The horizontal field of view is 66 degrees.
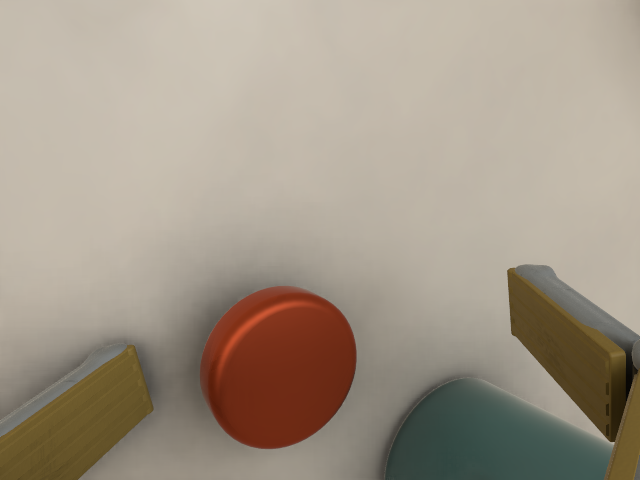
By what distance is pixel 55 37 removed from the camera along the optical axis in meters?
0.14

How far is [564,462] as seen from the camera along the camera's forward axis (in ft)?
0.58

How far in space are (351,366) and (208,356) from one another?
4.8 centimetres

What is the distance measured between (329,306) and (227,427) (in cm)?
4.8

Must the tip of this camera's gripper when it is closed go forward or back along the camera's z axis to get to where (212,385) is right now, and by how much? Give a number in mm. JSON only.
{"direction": "back", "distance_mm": 25}

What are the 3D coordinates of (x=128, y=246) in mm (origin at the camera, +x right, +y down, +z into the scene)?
(-61, 2, 158)

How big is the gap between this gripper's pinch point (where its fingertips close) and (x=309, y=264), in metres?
0.03

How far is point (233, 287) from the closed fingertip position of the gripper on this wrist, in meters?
0.03

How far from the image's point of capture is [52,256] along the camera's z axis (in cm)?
14.8

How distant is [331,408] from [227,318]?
1.88 inches

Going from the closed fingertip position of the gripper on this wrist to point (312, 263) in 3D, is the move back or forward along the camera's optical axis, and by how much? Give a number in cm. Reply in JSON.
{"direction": "forward", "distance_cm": 2.4}

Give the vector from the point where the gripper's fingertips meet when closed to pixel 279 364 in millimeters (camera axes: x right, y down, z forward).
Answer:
(-8, 6, -17)

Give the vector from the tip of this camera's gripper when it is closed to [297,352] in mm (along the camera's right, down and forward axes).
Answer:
(-3, 3, -15)

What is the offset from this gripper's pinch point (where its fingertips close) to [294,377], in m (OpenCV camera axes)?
(-0.004, 0.011, -0.014)

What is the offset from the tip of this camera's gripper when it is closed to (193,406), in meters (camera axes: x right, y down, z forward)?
(-0.041, 0.027, 0.009)

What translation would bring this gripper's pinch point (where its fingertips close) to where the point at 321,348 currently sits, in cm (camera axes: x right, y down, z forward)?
(0.5, 0.2, -1.0)

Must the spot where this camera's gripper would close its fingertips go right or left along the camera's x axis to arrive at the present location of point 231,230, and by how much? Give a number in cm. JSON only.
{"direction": "left", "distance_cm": 2.7}

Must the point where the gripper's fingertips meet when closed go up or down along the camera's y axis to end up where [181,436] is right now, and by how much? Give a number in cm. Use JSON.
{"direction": "down", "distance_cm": 3.8}

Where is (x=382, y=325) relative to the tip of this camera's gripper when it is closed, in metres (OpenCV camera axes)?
(0.032, 0.005, 0.046)

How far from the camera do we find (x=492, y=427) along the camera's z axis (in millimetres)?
202
